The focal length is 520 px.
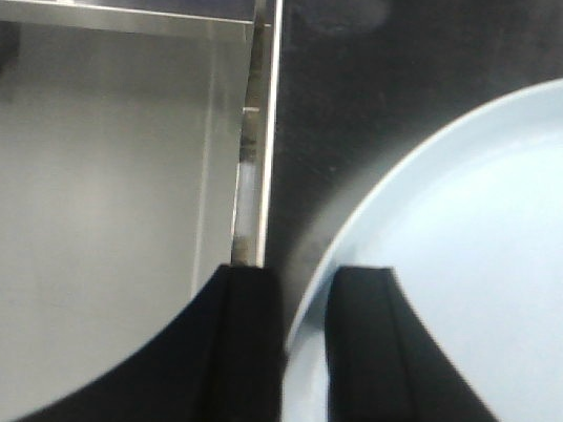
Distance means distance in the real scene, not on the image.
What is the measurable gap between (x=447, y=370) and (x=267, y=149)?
74 mm

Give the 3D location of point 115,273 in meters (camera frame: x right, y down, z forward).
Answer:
(-0.300, 0.112, 0.954)

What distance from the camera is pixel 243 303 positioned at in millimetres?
102

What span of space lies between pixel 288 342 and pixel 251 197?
0.150ft

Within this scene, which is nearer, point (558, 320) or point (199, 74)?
point (558, 320)

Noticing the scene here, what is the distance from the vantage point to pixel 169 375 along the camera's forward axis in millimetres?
77

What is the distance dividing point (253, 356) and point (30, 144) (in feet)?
2.886

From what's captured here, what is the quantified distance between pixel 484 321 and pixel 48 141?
847mm

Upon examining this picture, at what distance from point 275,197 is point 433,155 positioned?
46 mm

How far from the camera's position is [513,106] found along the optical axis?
143 mm

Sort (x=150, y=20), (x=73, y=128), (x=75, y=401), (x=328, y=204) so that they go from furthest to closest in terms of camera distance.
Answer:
1. (x=73, y=128)
2. (x=150, y=20)
3. (x=328, y=204)
4. (x=75, y=401)

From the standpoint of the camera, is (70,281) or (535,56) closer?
(535,56)

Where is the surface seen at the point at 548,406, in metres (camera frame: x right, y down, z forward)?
(0.077, 0.056, 0.152)

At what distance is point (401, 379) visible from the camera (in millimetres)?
82

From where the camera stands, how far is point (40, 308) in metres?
0.959

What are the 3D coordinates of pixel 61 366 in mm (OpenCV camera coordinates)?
(-390, 276, 950)

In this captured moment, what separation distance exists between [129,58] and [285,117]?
84.6 cm

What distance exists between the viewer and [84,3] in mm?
510

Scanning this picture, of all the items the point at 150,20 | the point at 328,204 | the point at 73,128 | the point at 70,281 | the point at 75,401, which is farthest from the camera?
the point at 70,281

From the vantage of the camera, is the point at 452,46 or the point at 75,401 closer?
the point at 75,401

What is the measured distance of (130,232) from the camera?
94.9 centimetres

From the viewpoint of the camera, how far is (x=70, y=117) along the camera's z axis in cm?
86.7

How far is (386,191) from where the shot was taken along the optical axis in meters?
0.140
